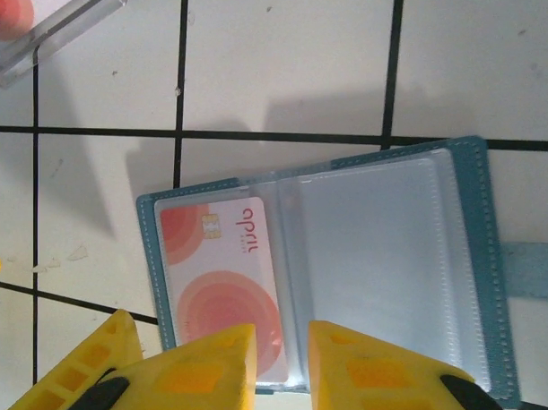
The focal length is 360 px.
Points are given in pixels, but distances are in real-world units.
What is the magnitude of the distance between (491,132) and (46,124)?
0.229 meters

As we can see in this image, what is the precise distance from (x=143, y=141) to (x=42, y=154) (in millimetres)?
73

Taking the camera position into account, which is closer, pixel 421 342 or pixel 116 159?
pixel 421 342

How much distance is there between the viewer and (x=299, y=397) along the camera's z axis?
16.5 centimetres

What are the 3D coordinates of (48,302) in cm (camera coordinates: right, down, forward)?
(-13.8, 6.0, 21.4)

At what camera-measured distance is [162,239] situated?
0.175 metres

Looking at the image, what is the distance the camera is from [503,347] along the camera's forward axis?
13.3 cm

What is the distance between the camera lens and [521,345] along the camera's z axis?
134 millimetres

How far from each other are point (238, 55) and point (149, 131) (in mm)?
60

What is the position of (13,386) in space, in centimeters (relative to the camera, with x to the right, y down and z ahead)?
(-17.2, 12.0, 22.9)

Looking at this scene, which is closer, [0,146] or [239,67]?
[239,67]

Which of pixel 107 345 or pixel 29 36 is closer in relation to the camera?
pixel 107 345

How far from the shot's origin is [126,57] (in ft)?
0.609

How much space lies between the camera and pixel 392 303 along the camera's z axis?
0.142 m

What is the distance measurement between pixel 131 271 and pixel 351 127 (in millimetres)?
137

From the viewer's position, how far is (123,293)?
0.641ft

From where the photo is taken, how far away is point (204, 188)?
0.167 metres

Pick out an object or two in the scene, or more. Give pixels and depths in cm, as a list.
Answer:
- red-pink card [221,270]: 16.5 cm
- card holder [389,261]: 14.2 cm
